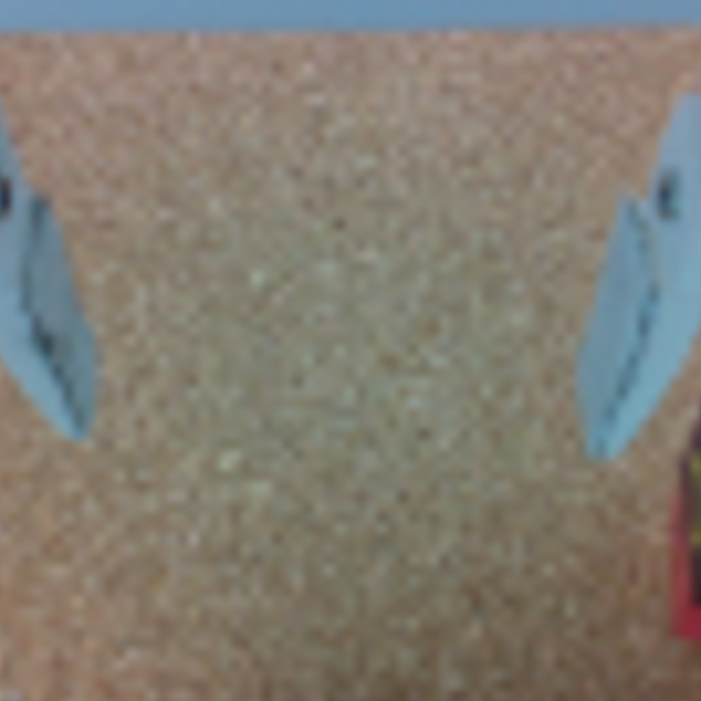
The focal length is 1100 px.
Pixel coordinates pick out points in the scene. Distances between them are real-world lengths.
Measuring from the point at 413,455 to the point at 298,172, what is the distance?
0.117 metres

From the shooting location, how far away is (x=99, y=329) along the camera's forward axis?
13.57 inches

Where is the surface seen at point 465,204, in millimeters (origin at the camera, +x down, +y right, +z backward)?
(-48, 38, -362)

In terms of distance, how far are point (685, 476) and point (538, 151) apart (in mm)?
155

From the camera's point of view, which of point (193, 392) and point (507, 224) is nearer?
point (193, 392)

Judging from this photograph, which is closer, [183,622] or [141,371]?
[183,622]

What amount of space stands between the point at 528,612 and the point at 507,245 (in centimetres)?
12.2

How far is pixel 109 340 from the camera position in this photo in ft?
1.123

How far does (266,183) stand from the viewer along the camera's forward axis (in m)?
0.375

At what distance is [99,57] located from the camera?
41.7cm

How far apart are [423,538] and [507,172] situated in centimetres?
13.6

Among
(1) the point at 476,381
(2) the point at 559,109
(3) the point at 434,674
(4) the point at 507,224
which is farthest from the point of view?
(2) the point at 559,109

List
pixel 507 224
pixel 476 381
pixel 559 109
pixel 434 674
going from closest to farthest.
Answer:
pixel 434 674 < pixel 476 381 < pixel 507 224 < pixel 559 109

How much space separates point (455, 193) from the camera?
365 millimetres

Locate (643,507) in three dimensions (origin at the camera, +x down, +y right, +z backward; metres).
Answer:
(0.042, 0.079, -0.296)

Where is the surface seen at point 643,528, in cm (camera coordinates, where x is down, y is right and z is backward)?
(4.8, 7.8, -29.2)

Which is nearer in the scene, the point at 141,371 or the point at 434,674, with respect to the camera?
the point at 434,674

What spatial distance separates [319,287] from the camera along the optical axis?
347 millimetres

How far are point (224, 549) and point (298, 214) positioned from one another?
0.121 metres

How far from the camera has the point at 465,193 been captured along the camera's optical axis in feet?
1.195

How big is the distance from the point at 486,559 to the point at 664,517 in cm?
4.9

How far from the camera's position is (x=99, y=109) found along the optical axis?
0.401 metres

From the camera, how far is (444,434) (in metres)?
0.314
